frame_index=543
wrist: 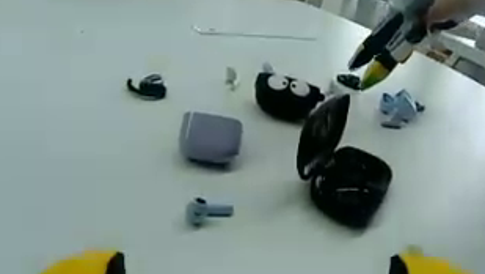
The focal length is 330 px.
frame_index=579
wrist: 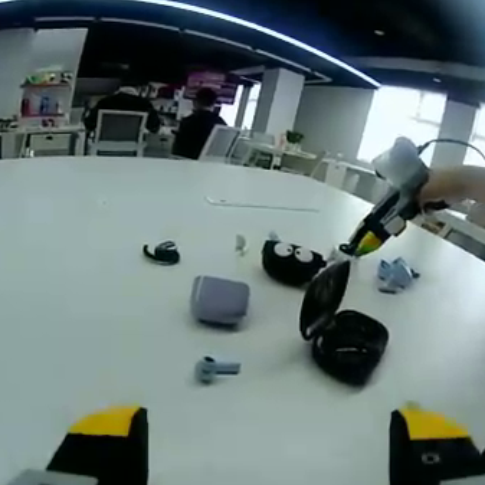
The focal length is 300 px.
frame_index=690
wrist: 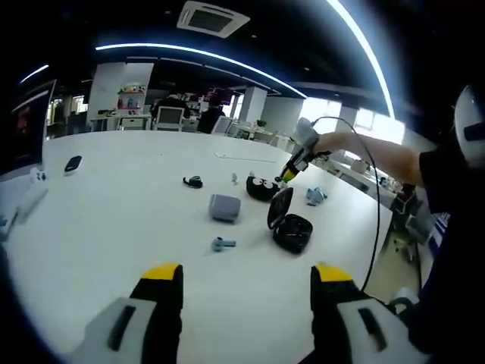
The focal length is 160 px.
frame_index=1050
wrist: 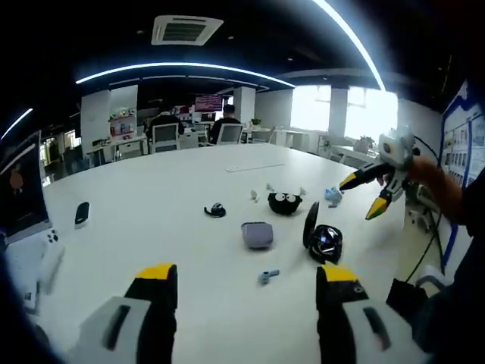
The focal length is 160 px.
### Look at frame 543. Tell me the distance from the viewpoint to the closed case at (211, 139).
Close to 0.248 metres.

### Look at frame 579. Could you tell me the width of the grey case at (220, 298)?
I'd estimate 0.048 metres.

